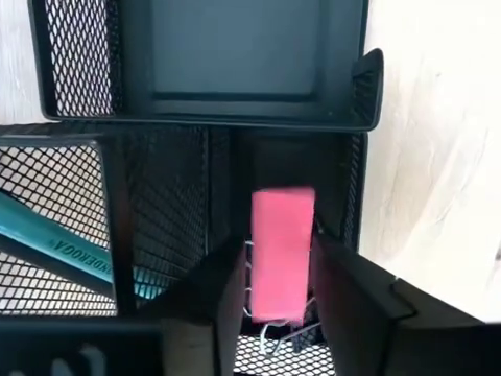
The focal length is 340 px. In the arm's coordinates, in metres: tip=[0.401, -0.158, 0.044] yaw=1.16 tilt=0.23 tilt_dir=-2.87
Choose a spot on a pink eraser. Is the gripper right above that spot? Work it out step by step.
Pink eraser: at (282, 245)
Spot straight below the gripper: (269, 250)
Error right in the picture ≈ 0.005 m
Error up in the picture ≈ 0.004 m
Picture right, in the arm's axes = (cos(yaw), sin(yaw)) = (cos(1.16), sin(1.16)) = (0.399, 0.917)
Picture up, in the arm's axes = (-sin(yaw), cos(yaw)) = (-0.917, 0.399)
Move = error right × picture right + error up × picture up = 0.005 × (0.399, 0.917) + 0.004 × (-0.917, 0.399) = (-0.002, 0.006) m
New position = tip + move = (0.401, -0.158) + (-0.002, 0.006) = (0.399, -0.152) m
Length of the move = √((-0.002)² + 0.006²) = 0.006 m
Lined up (within 0.02 m)? 0.006 < 0.02, so yes
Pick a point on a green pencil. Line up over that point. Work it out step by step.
Green pencil: at (5, 226)
Spot straight below the gripper: (269, 250)
Error right in the picture ≈ -0.054 m
Error up in the picture ≈ 0.018 m
Picture right, in the arm's axes = (cos(yaw), sin(yaw)) = (cos(1.16), sin(1.16)) = (0.399, 0.917)
Picture up, in the arm's axes = (-sin(yaw), cos(yaw)) = (-0.917, 0.399)
Move = error right × picture right + error up × picture up = -0.054 × (0.399, 0.917) + 0.018 × (-0.917, 0.399) = (-0.038, -0.042) m
New position = tip + move = (0.401, -0.158) + (-0.038, -0.042) = (0.363, -0.200) m
Length of the move = √((-0.038)² + (-0.042)²) = 0.057 m
Lined up before moving (within 0.02 m)? 0.057 ≥ 0.02, so no
